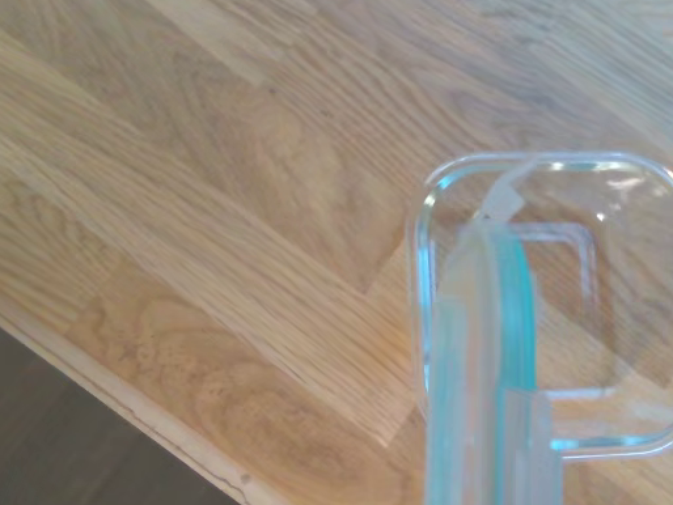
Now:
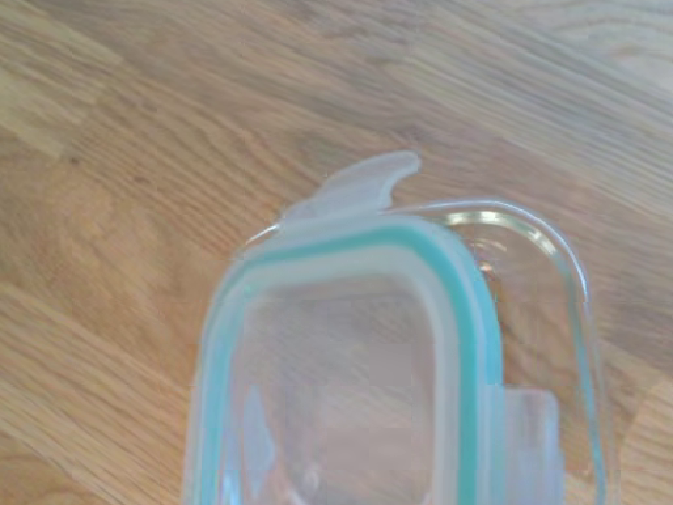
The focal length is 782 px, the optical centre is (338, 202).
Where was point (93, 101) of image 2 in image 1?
[290, 43]
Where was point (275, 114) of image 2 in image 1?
[439, 73]
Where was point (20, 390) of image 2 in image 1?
[216, 276]
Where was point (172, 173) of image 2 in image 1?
[352, 111]
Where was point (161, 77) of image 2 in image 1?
[348, 30]
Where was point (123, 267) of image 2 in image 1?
[307, 183]
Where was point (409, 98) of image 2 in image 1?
[545, 74]
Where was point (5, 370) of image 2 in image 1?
[204, 258]
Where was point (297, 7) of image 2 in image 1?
out of view
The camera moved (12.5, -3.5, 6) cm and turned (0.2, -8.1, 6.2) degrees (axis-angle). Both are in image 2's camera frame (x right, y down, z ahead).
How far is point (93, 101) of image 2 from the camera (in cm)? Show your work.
Same point in image 1: (290, 43)
Lens distortion: small
Without the rotation = (290, 43) rotated by (-0.2, 8.1, -6.2) degrees = (384, 46)
Disparity in x = 384 − 93 = 291 px
Pixels from centre = 384 − 338 = 46 px
Depth = (focal length × move right − pixels from centre × move ahead) / disparity = (782 × 12.5 − 46 × 6) / 291 = (9775 − 276) / 291 = 9499 / 291 = 32.6 cm
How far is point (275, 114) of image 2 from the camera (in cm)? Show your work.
Same point in image 1: (439, 73)
Lens distortion: small
Without the rotation = (439, 73) rotated by (-0.2, 8.1, -6.2) degrees = (539, 56)
Disparity in x = 539 − 275 = 264 px
Pixels from centre = 539 − 338 = 201 px
Depth = (focal length × move right − pixels from centre × move ahead) / disparity = (782 × 12.5 − 201 × 6) / 264 = (9775 − 1206) / 264 = 8569 / 264 = 32.5 cm
